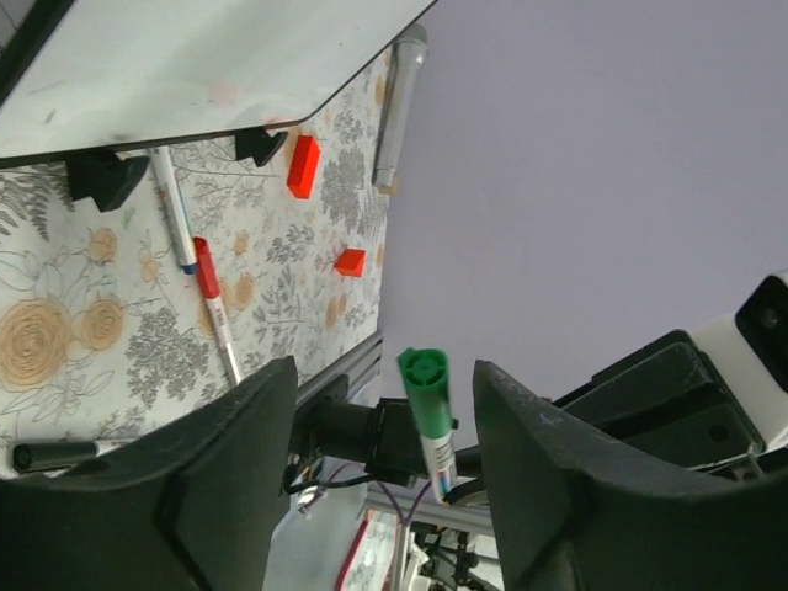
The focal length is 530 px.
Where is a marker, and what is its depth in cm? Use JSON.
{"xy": [166, 184], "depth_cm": 29.1}
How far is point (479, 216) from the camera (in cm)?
83.8
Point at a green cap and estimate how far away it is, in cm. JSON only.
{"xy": [420, 362], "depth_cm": 13.6}
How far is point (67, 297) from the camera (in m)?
0.24
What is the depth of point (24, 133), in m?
0.17
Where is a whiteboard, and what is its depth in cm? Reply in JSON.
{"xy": [123, 73], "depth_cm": 18.4}
